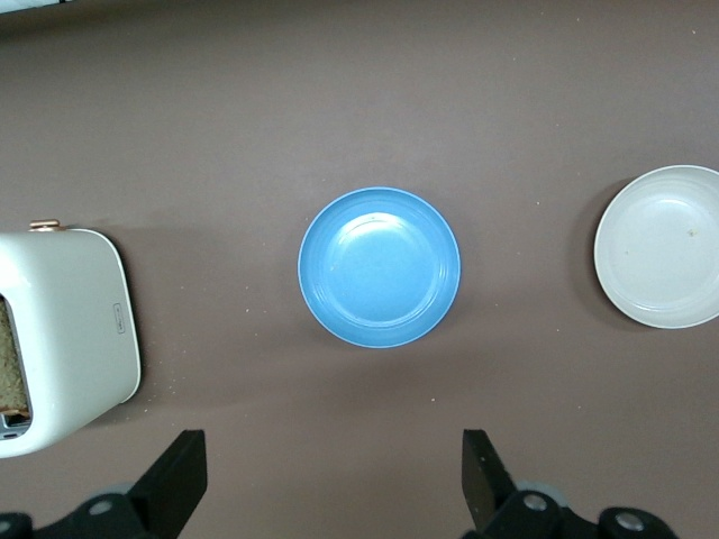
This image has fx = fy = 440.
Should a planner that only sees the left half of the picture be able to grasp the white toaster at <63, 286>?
Yes.
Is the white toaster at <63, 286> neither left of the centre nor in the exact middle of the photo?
No.
